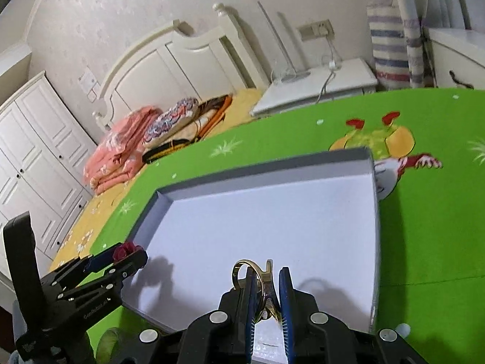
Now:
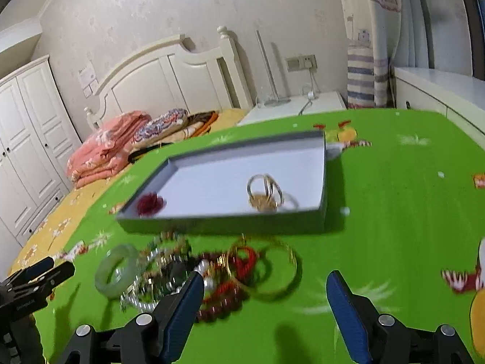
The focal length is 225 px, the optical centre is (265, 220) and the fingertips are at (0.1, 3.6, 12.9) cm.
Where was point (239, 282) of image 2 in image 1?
out of view
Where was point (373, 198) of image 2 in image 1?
[448, 297]
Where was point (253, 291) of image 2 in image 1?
out of view
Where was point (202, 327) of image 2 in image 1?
out of view
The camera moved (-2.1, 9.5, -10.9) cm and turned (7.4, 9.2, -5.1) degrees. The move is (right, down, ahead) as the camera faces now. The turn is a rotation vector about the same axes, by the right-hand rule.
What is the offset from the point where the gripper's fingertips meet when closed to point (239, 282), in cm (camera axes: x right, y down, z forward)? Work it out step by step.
Match in image 1: out of view, so can't triangulate
Estimated depth ≈ 17.5 cm
Right of the camera ≈ -2.0 cm
Down from the camera ≈ 5.0 cm
From the fingertips = (right, down, depth) - fingertips = (-2.0, 5.0, 17.5) - (0.1, 3.6, 12.9) = (-2.1, 1.4, 4.6) cm
Between the fingers? no
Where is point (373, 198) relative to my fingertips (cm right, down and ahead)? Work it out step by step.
Match in image 1: (448, 297)
Lens distortion: too large to triangulate
Estimated depth ≈ 21.6 cm
Right of the camera ≈ 11.4 cm
Down from the camera ≈ -2.3 cm
From the fingertips = (right, down, depth) - fingertips = (11.4, -2.3, 21.6) - (0.1, 3.6, 12.9) = (11.3, -5.9, 8.7) cm
Between the fingers? no
